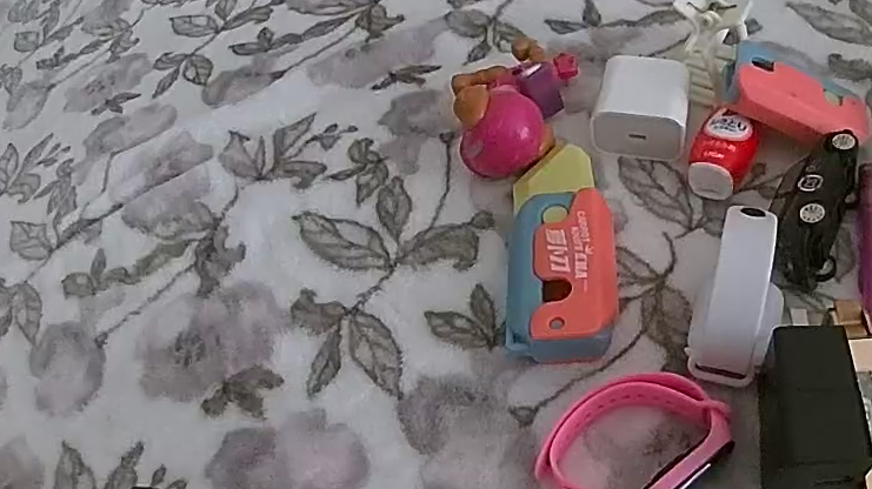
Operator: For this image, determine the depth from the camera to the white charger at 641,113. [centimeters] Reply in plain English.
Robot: Relative to the camera, the white charger at 641,113 sits at a depth of 30.3 cm.
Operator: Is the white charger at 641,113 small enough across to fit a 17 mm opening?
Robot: No
